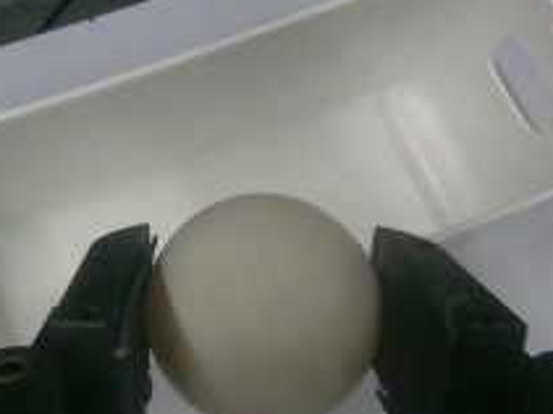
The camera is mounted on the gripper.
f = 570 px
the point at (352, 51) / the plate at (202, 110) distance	Plate not visible
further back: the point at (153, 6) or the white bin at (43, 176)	The point at (153, 6)
